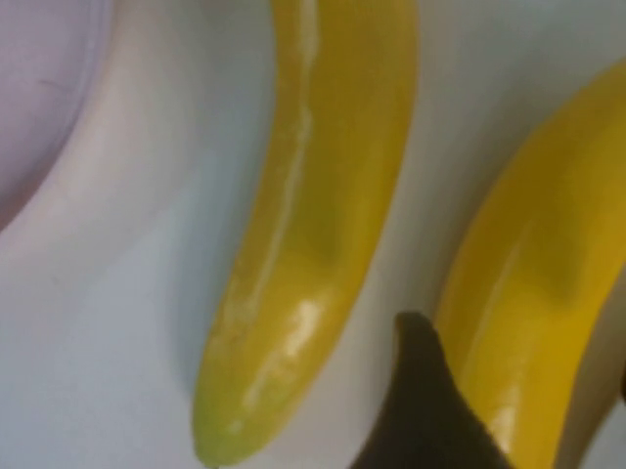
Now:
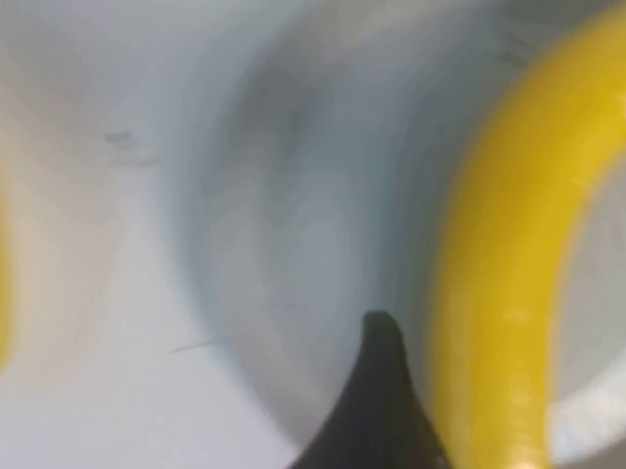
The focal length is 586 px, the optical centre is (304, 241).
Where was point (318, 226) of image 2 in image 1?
out of view
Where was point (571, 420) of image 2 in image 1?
out of view
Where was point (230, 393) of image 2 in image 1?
out of view
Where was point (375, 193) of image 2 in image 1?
out of view
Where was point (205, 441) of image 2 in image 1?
out of view
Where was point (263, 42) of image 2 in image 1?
out of view
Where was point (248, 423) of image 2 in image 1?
out of view
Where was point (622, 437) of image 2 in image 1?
out of view
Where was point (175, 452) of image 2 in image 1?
out of view
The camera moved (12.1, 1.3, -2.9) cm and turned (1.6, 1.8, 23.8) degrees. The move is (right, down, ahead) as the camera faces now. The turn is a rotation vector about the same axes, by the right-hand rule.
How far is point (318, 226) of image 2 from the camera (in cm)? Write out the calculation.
In image 1: out of view, so can't triangulate
Depth by eye ≈ 22.5 cm
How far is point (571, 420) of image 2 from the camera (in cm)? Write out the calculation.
In image 1: out of view, so can't triangulate
Depth by eye ≈ 23.4 cm
